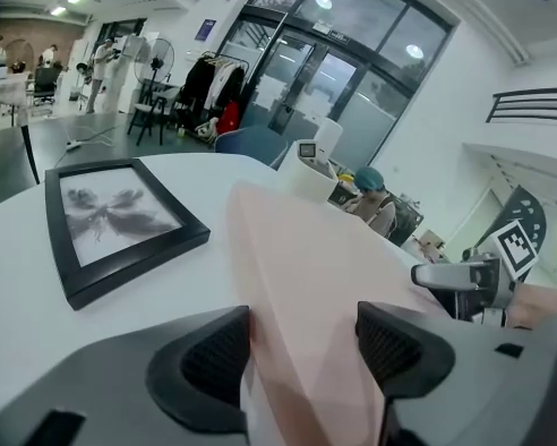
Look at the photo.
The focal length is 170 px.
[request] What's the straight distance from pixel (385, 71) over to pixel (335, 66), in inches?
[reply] 33.2 in.
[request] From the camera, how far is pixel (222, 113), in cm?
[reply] 253.7 cm.
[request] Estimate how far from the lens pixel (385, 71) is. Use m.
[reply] 1.902 m.
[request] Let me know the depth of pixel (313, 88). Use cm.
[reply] 240.2 cm.
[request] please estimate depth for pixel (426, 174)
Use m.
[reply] 2.204 m.
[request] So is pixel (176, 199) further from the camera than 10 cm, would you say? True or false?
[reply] True.
